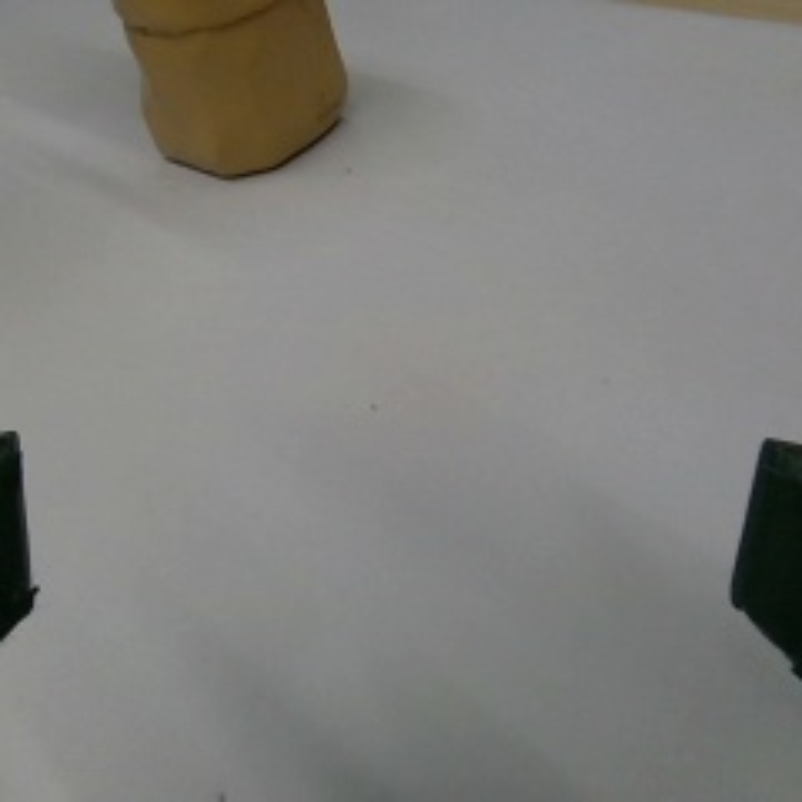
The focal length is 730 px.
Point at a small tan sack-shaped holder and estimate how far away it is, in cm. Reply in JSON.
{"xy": [242, 58], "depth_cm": 25.6}
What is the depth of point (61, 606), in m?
0.17
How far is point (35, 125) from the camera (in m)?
0.35
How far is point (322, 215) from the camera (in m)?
0.26
